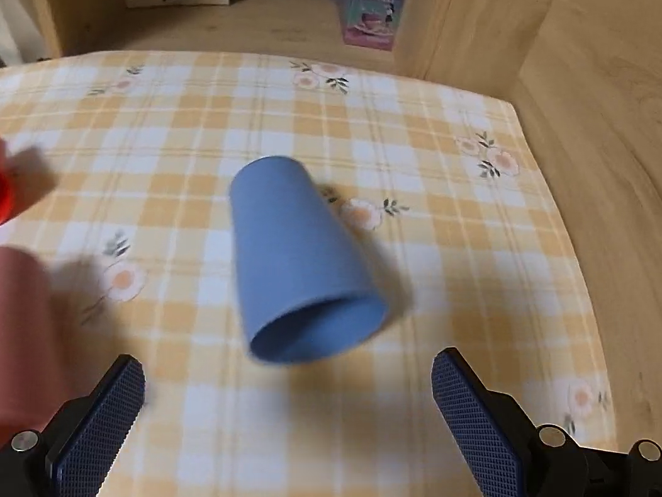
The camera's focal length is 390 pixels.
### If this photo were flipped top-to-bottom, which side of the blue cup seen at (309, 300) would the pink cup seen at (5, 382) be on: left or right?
left

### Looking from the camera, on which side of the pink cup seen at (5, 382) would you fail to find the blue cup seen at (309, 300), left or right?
left

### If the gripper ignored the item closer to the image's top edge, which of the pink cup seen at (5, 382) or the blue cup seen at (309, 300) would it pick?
the pink cup

